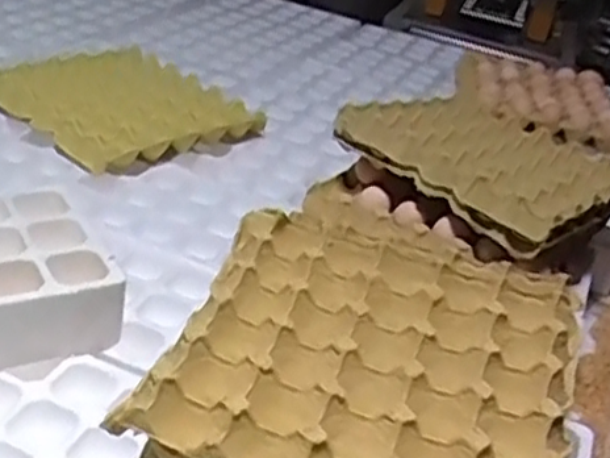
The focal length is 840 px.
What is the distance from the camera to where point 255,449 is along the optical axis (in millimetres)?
526

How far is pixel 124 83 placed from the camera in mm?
1288

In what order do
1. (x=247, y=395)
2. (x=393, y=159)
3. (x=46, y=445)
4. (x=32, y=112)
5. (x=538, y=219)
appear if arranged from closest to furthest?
(x=247, y=395)
(x=46, y=445)
(x=538, y=219)
(x=393, y=159)
(x=32, y=112)

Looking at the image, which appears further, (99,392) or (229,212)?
(229,212)

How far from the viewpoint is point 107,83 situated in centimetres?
127.0

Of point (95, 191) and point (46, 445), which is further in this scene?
point (95, 191)

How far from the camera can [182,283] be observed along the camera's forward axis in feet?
2.97

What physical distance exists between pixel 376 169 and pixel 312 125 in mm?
420

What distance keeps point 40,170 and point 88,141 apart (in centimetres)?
7.3

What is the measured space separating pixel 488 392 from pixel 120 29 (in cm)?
134.8

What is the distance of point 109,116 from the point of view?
117.0 cm

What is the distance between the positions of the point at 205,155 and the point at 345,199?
273 millimetres

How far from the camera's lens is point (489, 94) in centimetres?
169.9

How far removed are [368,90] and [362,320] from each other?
107.6cm

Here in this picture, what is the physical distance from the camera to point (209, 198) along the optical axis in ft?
3.60

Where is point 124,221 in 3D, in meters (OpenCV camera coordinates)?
(-0.216, -0.009, 0.998)

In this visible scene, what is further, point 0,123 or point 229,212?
point 0,123

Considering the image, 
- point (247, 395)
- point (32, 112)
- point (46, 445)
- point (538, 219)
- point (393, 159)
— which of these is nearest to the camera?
point (247, 395)

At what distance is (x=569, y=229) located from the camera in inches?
38.07

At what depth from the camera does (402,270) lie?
741mm

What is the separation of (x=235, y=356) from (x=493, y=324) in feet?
0.72

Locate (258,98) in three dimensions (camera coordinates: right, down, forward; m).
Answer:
(-0.085, -0.239, 1.538)

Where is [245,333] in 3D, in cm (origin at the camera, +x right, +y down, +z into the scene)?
(-4.5, 7.9, 63.3)
